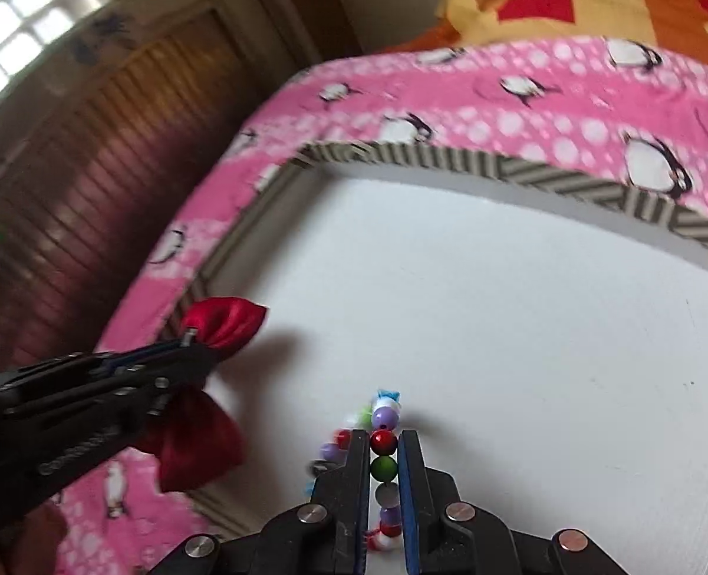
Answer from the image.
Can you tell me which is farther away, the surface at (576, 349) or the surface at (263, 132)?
surface at (263, 132)

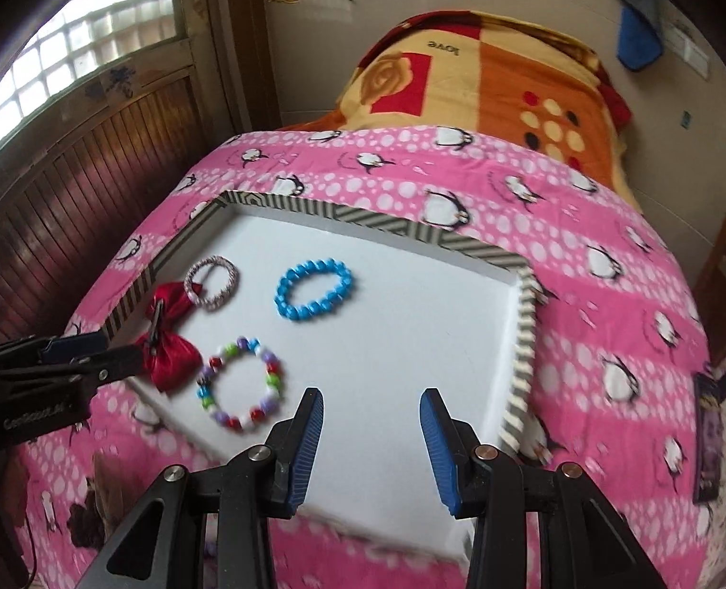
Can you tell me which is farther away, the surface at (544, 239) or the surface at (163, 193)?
surface at (163, 193)

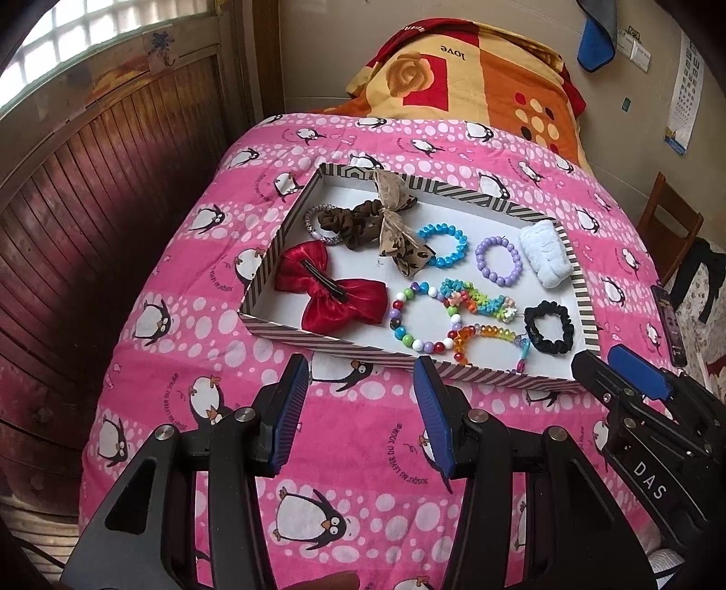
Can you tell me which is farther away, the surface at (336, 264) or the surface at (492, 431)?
surface at (336, 264)

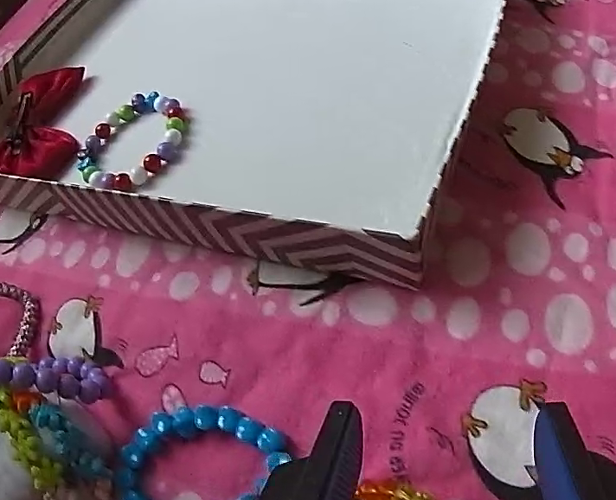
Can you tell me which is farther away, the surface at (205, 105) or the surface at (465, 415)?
surface at (205, 105)

